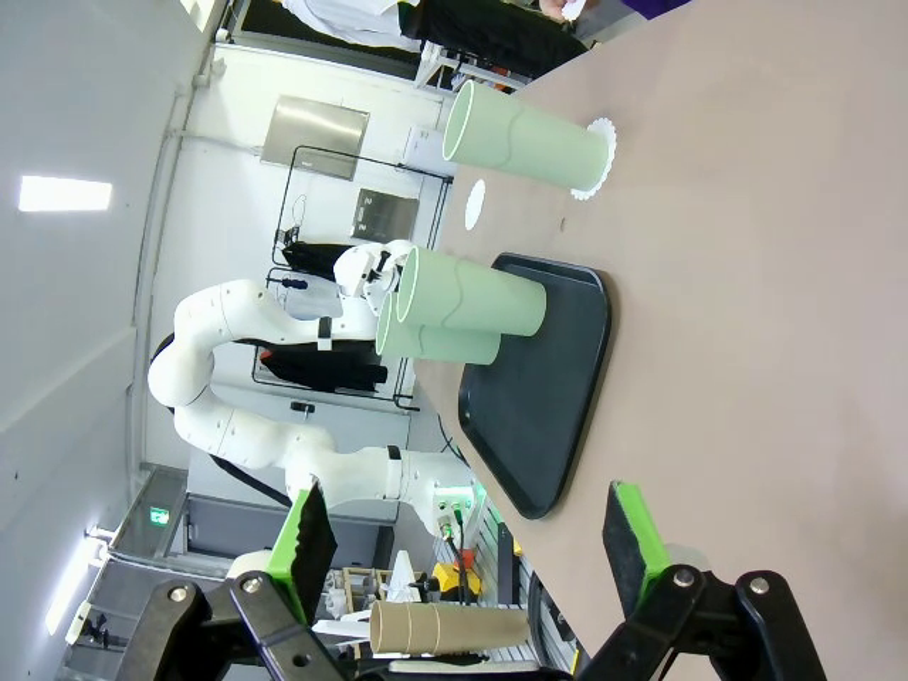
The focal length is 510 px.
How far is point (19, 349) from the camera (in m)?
1.91
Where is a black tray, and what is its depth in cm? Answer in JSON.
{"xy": [525, 405], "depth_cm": 58.9}
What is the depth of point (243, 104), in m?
3.67
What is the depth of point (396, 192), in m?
4.13
